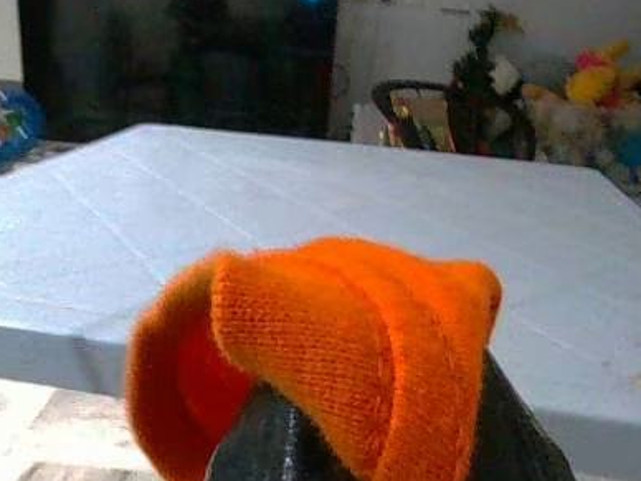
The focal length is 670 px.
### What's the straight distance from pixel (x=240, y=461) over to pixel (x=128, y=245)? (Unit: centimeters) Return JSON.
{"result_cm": 52.3}

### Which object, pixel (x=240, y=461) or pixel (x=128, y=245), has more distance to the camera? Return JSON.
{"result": "pixel (x=128, y=245)"}

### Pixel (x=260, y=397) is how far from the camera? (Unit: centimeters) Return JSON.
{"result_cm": 6.7}

